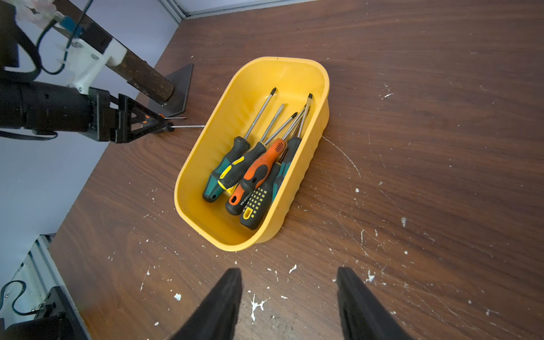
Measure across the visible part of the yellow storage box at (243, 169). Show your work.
True span ≈ 25.2 cm
Edges: (211, 242), (294, 58)
Apparent span = √((294 − 211)² + (242 − 58)²) = 202 px
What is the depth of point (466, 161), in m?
0.21
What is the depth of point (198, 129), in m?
0.42
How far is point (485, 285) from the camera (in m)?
0.17
